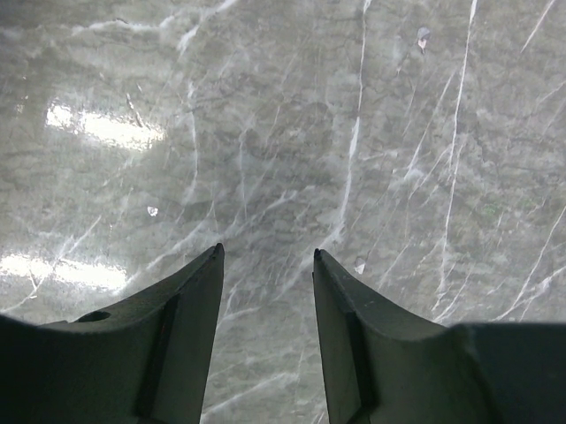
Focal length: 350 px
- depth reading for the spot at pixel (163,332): 77 millimetres
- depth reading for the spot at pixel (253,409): 296 millimetres
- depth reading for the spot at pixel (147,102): 231 millimetres
